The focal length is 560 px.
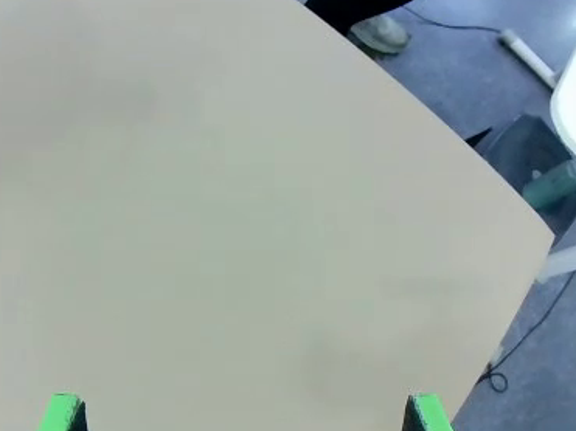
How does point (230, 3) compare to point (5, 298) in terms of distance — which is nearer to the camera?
point (5, 298)

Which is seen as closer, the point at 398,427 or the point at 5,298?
the point at 5,298

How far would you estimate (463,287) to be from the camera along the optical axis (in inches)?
20.86

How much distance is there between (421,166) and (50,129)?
0.356m

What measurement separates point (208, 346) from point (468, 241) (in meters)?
0.276

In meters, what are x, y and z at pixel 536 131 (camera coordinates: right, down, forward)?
(0.578, -0.202, 1.218)

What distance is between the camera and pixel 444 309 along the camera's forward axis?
0.518 meters

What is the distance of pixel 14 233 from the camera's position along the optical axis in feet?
1.422

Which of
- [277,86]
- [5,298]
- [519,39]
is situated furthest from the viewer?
[519,39]

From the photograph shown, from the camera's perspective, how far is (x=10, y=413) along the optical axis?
1.288ft

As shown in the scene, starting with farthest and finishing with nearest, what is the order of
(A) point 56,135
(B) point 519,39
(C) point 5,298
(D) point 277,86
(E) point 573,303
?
(B) point 519,39 > (E) point 573,303 > (D) point 277,86 > (A) point 56,135 > (C) point 5,298

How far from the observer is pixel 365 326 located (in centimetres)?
49.2

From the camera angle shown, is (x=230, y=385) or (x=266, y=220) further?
(x=266, y=220)

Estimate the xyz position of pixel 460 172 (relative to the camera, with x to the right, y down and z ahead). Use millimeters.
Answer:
(179, -46, 568)

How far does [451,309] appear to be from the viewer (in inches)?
20.46

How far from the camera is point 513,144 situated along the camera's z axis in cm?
118.6

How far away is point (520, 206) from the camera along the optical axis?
1.901ft

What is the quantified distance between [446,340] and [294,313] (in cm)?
15.1

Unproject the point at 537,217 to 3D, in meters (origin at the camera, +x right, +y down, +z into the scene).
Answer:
(0.276, -0.002, 0.582)

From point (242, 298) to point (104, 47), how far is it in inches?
10.65

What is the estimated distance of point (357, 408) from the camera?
0.469m

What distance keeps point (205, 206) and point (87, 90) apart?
0.508 feet

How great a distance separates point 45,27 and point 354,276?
0.378 m
